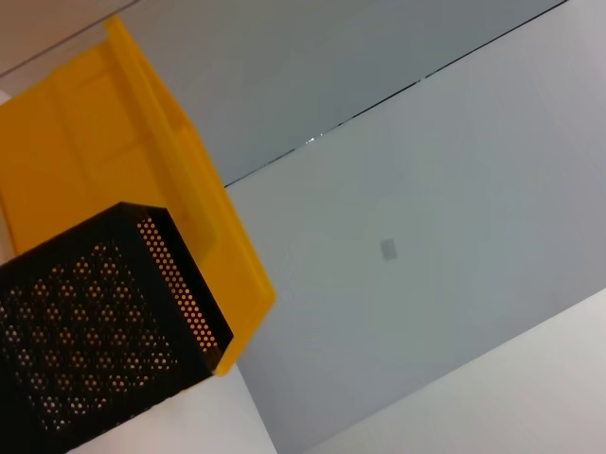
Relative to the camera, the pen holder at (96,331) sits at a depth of 211 mm.
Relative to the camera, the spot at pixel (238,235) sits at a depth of 459 mm.
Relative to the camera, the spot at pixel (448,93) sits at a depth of 862 mm.
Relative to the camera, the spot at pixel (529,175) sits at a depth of 854 mm.
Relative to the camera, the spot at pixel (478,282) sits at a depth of 849 mm.
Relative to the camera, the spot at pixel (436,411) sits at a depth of 1304 mm.
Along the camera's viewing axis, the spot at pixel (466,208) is 854 mm out.
